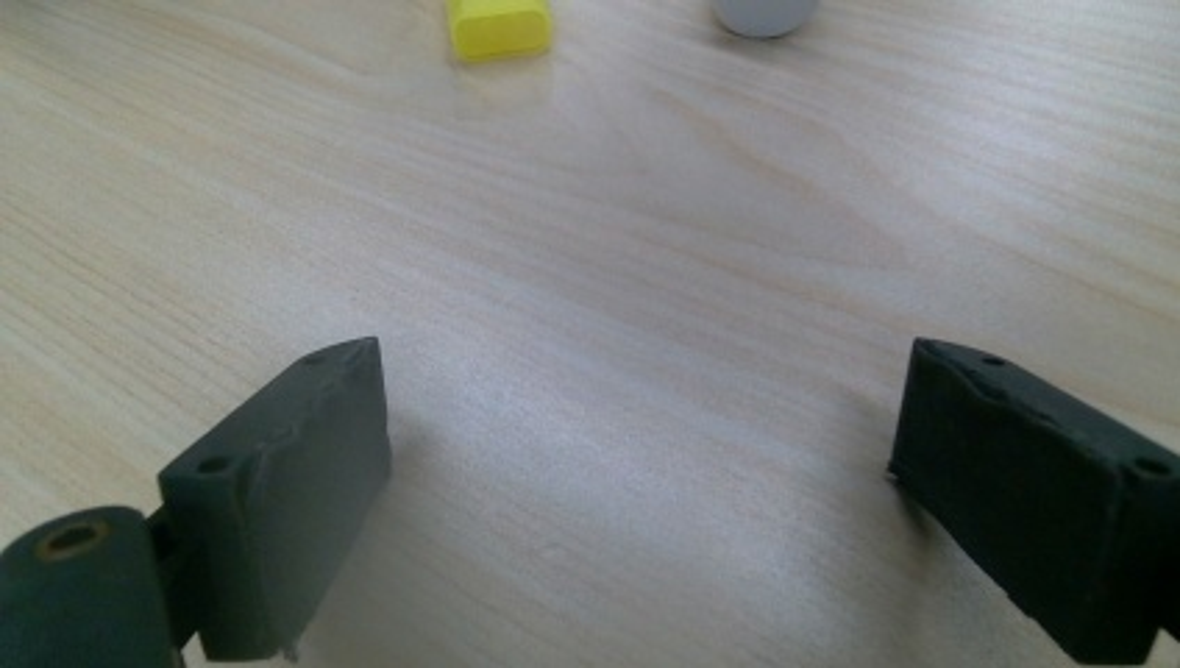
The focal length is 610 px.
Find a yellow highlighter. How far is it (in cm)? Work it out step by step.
Location: (502, 29)
Opposite edges: (452, 30), (549, 30)
Size in the image = 549 - 452 = 97 px
True size ≈ 2.3 cm
Depth = focal length · true size / size in the image = 610 · 2.3 / 97 = 14.5 cm
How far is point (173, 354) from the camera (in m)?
0.111
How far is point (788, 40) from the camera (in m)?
0.151
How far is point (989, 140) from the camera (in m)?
0.135
